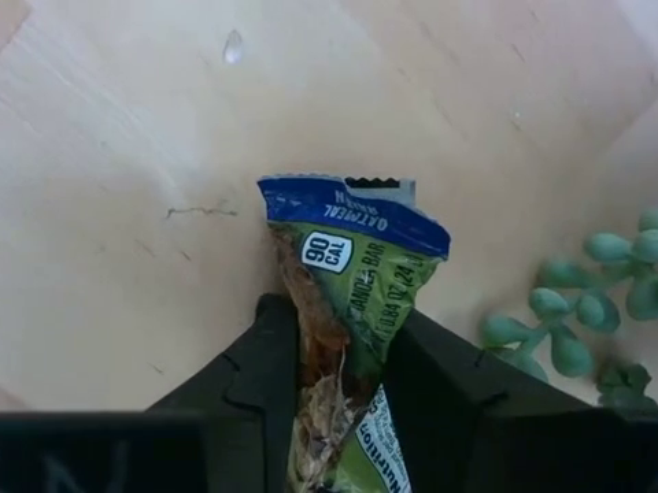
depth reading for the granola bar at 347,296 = 0.083 m
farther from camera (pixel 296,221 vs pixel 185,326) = pixel 185,326
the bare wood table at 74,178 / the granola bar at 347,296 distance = 0.064 m
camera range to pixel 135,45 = 0.089 m
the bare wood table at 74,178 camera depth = 0.094 m
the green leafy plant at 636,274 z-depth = 0.109 m
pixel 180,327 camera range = 0.107 m
